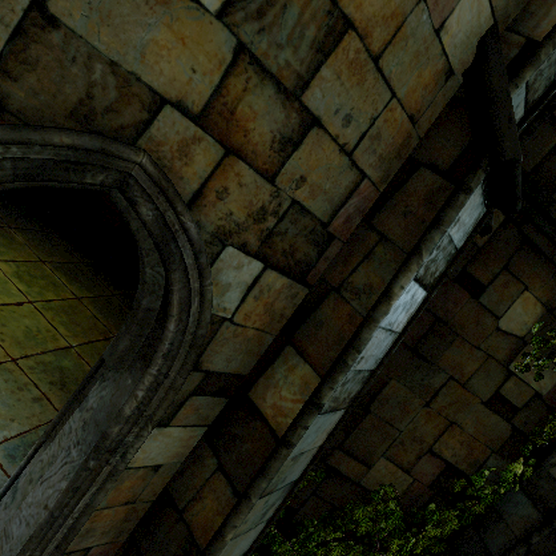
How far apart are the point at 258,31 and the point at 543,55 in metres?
1.94

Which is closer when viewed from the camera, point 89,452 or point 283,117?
point 283,117

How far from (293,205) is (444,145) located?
1169mm

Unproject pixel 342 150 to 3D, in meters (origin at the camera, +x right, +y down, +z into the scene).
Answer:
(0.39, -0.78, 2.61)

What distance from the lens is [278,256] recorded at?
2783mm

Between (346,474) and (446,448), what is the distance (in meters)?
1.29

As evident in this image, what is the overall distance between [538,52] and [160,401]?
3.28 meters

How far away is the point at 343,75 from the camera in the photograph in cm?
230

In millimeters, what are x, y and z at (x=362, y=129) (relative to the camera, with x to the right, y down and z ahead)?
(517, -908, 2608)

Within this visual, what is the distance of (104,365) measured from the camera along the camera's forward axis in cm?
304

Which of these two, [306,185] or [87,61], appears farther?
[306,185]

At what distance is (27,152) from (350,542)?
5.41m

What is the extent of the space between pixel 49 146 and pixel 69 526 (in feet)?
8.42

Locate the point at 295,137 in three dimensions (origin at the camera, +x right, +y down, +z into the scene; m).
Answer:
(0.10, -0.77, 2.34)

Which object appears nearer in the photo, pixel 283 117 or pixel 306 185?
pixel 283 117

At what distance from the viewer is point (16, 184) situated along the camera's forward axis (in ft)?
6.57

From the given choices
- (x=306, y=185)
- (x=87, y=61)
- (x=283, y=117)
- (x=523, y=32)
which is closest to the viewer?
(x=87, y=61)

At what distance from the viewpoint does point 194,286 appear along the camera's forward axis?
243 centimetres

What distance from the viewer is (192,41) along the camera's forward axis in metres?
1.88

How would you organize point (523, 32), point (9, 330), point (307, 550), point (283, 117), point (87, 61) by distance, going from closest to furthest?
point (87, 61) < point (283, 117) < point (523, 32) < point (307, 550) < point (9, 330)

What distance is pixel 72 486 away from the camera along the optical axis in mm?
2760

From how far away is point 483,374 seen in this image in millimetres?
5125

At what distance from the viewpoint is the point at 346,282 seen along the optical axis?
3055 millimetres
